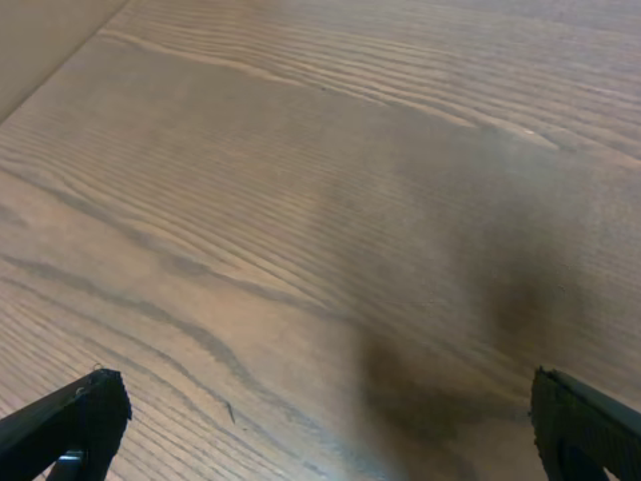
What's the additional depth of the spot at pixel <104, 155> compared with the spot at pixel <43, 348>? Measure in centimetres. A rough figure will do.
~9 centimetres
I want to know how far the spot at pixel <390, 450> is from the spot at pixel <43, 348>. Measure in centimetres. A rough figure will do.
~25 centimetres
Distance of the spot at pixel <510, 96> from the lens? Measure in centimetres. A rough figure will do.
~35 centimetres
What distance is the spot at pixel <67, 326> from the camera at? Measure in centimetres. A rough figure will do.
~32 centimetres
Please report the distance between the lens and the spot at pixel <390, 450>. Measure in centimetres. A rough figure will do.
~24 centimetres
